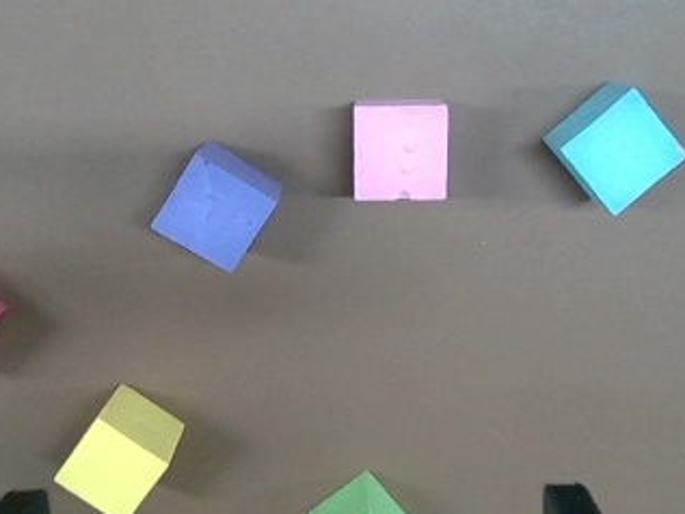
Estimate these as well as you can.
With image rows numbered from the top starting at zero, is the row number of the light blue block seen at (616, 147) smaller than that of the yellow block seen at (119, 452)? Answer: yes
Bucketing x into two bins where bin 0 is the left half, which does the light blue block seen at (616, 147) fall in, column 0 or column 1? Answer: column 1
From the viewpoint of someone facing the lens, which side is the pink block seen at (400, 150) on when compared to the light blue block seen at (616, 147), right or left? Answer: right
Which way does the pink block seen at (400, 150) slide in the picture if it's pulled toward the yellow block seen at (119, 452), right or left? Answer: left
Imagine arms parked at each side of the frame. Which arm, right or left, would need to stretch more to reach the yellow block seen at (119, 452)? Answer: right
